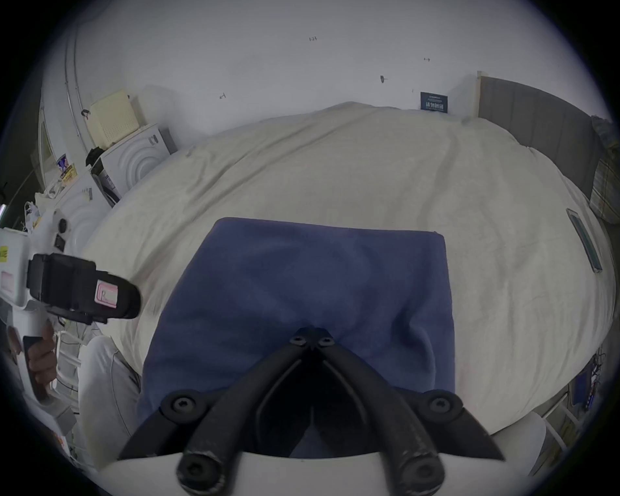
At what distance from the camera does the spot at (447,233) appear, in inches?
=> ~6.4 inches
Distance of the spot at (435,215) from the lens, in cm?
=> ~18.2 centimeters
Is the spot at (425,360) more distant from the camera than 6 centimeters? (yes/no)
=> Yes
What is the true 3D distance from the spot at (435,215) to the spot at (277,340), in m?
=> ~0.207 meters
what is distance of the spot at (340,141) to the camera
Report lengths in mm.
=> ~368 millimeters
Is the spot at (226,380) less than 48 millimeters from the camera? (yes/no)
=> No
